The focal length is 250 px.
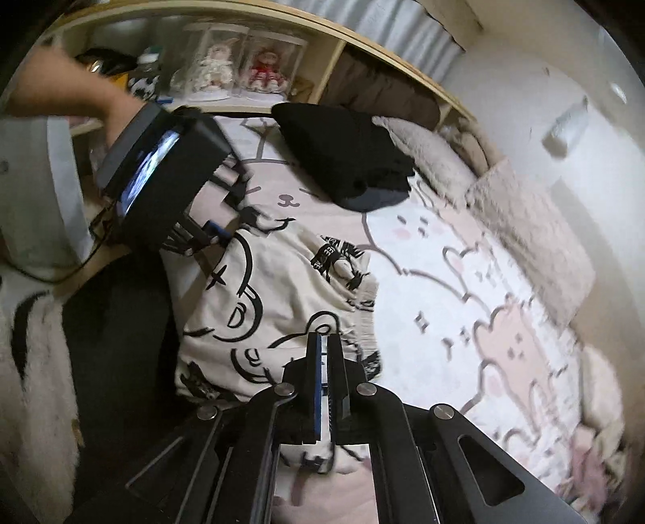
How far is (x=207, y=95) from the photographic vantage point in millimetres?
451

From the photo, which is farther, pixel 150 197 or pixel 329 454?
pixel 329 454

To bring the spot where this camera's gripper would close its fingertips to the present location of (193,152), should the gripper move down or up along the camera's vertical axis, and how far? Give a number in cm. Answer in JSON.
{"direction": "up", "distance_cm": 10.7}

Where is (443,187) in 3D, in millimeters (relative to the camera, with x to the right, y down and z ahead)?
(380, -284, 699)

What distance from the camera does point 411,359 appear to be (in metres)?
0.281

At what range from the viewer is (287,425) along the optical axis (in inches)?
2.65

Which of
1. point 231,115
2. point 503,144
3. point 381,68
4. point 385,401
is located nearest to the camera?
point 385,401

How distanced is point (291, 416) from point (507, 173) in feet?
3.659

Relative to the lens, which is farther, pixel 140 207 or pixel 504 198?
pixel 504 198

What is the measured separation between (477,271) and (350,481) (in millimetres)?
537

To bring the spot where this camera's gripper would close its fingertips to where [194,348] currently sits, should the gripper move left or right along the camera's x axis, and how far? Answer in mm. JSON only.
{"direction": "left", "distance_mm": 99}

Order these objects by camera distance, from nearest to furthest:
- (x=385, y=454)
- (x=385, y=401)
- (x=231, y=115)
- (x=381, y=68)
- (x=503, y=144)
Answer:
(x=385, y=454) < (x=385, y=401) < (x=231, y=115) < (x=381, y=68) < (x=503, y=144)

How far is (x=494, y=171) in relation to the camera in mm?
775

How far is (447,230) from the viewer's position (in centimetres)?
58.6

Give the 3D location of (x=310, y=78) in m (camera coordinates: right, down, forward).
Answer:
(-0.043, -0.559, 0.541)

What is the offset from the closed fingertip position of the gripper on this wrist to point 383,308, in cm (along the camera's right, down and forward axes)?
(7.4, 0.6, 18.5)

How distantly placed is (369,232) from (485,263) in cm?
40.2

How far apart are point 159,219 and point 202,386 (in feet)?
0.393

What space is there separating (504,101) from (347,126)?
47.44 inches

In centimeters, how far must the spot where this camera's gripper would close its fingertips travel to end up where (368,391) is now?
5.4

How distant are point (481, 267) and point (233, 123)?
684 mm

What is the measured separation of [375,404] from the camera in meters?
0.071

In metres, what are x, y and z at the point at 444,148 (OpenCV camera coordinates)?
(0.478, -0.508, 0.819)

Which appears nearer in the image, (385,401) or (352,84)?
(385,401)

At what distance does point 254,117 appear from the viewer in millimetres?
496

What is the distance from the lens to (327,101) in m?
0.602

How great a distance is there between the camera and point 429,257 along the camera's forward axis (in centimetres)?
45.8
